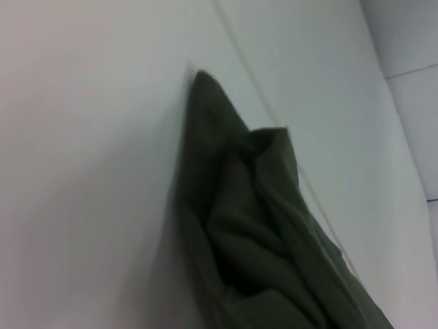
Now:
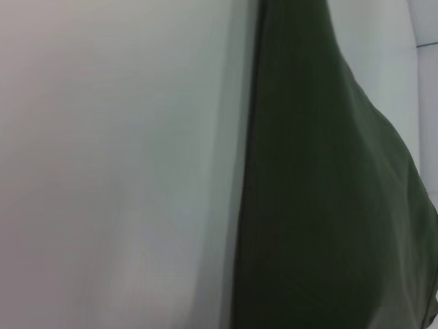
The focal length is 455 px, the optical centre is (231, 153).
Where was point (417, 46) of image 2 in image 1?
[427, 201]
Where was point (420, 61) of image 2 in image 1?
[432, 215]
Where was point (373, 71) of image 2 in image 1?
[391, 251]
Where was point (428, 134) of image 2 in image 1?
out of view
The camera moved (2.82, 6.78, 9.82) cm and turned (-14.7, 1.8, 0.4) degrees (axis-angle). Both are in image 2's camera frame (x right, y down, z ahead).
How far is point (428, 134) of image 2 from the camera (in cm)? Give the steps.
In image 1: out of view, so can't triangulate
Depth: about 96.2 cm
